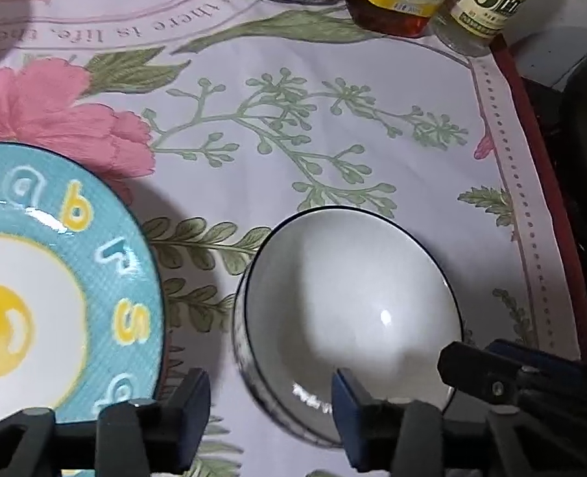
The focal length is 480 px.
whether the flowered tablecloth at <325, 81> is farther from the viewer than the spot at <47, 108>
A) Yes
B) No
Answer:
A) Yes
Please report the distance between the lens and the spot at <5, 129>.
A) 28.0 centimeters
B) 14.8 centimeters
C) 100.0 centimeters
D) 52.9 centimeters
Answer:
A) 28.0 centimeters
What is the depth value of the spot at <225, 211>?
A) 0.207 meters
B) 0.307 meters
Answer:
B) 0.307 meters
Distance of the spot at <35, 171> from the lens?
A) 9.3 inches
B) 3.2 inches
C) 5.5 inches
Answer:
A) 9.3 inches
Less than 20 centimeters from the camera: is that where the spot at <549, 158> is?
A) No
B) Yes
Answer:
A) No
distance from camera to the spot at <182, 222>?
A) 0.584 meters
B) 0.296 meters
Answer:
B) 0.296 meters
